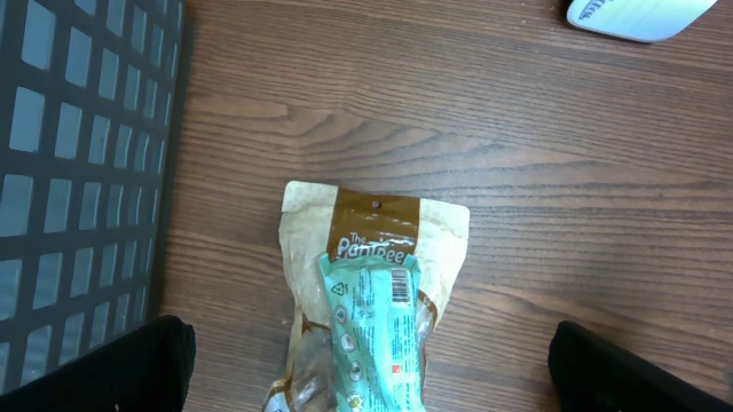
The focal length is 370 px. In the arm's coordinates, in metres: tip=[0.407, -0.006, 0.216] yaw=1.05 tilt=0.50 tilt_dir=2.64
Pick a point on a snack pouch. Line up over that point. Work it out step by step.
Snack pouch: at (403, 232)
Spot straight below the gripper: (367, 262)
Error right in the picture: about 0.028 m
Error up in the picture: about 0.022 m
Picture right, in the arm's axes = (cos(yaw), sin(yaw)) = (cos(1.05), sin(1.05)) = (0.498, 0.867)
Picture up, in the arm's axes = (-sin(yaw), cos(yaw)) = (-0.867, 0.498)
Move = error right * picture right + error up * picture up = 0.028 * (0.498, 0.867) + 0.022 * (-0.867, 0.498) = (-0.005, 0.035) m
Target = tip + move = (0.407, -0.006) + (-0.005, 0.035) = (0.402, 0.029) m
Distance to move = sqrt((-0.005)^2 + 0.035^2) = 0.035 m
Lined up before moving (within 0.02 m)? 0.035 >= 0.02, so no
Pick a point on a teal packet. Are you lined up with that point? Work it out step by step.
Teal packet: at (370, 284)
Spot straight below the gripper: (367, 262)
Error right in the picture: about 0.003 m
Error up in the picture: about -0.015 m
Picture right, in the arm's axes = (cos(yaw), sin(yaw)) = (cos(1.05), sin(1.05)) = (0.498, 0.867)
Picture up, in the arm's axes = (-sin(yaw), cos(yaw)) = (-0.867, 0.498)
Move = error right * picture right + error up * picture up = 0.003 * (0.498, 0.867) + (-0.015) * (-0.867, 0.498) = (0.014, -0.005) m
Target = tip + move = (0.407, -0.006) + (0.014, -0.005) = (0.421, -0.011) m
Distance to move = sqrt(0.014^2 + (-0.005)^2) = 0.015 m
Lined up (within 0.02 m)? 0.015 < 0.02, so yes
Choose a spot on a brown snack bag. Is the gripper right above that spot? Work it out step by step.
Brown snack bag: at (345, 223)
Spot straight below the gripper: (367, 262)
Error right in the picture: about -0.017 m
Error up in the picture: about 0.028 m
Picture right, in the arm's axes = (cos(yaw), sin(yaw)) = (cos(1.05), sin(1.05)) = (0.498, 0.867)
Picture up, in the arm's axes = (-sin(yaw), cos(yaw)) = (-0.867, 0.498)
Move = error right * picture right + error up * picture up = -0.017 * (0.498, 0.867) + 0.028 * (-0.867, 0.498) = (-0.033, -0.001) m
Target = tip + move = (0.407, -0.006) + (-0.033, -0.001) = (0.374, -0.007) m
Distance to move = sqrt((-0.033)^2 + (-0.001)^2) = 0.033 m
Lined up (within 0.02 m)? 0.033 >= 0.02, so no
